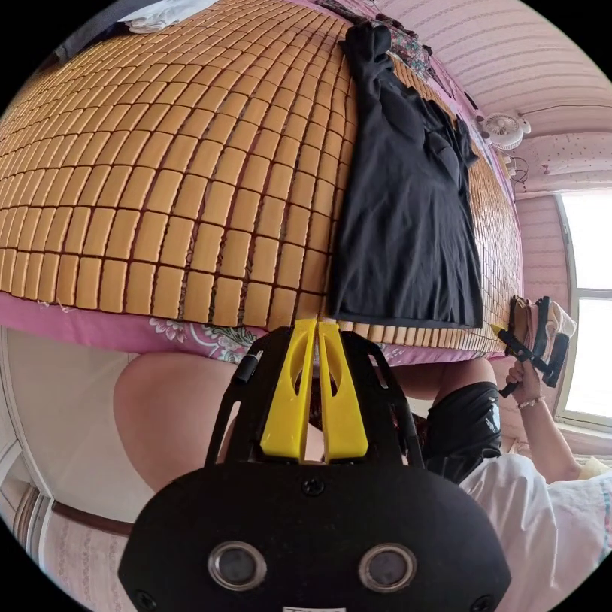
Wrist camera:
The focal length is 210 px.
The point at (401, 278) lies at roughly 9.9 inches from the camera.
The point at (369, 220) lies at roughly 9.0 inches from the camera.
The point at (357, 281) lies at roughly 8.6 inches from the camera.
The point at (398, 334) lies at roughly 10.2 inches from the camera.
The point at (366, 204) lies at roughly 9.0 inches from the camera.
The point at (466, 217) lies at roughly 14.9 inches from the camera.
